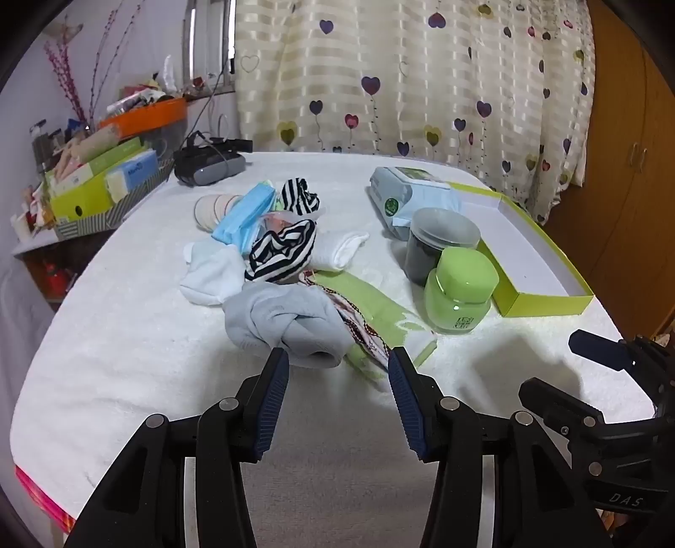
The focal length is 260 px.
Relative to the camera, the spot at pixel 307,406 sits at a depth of 6 inches.
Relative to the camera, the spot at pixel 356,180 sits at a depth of 18 inches.
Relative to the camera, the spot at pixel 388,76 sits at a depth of 22 inches.
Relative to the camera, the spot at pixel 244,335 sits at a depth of 5 inches.
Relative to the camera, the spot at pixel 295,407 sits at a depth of 6 inches.
